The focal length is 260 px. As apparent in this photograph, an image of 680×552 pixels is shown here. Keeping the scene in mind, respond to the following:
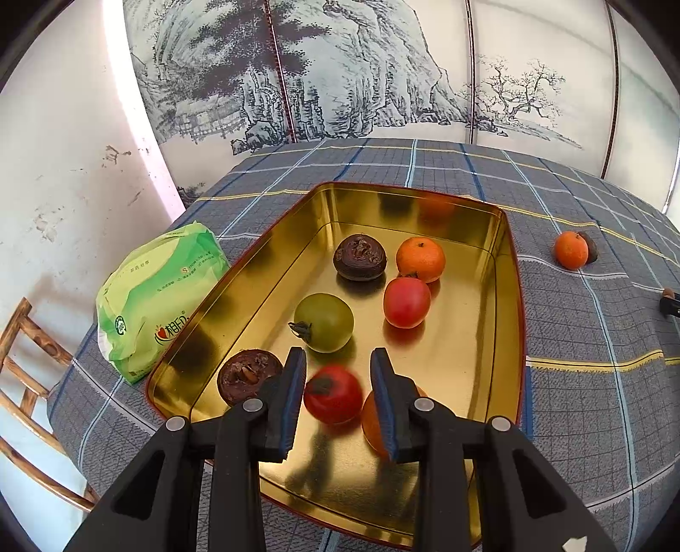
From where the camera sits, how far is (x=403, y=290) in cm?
16.1

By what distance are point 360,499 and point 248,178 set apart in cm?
47.7

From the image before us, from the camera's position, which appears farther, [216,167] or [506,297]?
[216,167]

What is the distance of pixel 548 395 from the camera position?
0.120 metres

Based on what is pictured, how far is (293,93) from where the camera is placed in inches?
21.10

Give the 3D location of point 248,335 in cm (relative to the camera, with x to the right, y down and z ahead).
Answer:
(-6.6, 3.5, 18.3)

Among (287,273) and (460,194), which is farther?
(460,194)

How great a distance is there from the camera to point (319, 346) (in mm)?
152

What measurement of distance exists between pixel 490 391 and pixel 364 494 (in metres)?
0.095

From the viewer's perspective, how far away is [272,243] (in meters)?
0.195

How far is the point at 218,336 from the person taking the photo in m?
0.161

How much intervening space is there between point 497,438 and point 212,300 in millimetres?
161

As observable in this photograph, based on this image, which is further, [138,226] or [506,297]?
[138,226]

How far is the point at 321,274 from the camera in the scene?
0.726 feet

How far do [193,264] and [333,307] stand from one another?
0.362 feet

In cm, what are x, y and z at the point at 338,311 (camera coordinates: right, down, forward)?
(0.0, 1.4, 15.3)

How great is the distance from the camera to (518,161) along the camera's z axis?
0.399 m
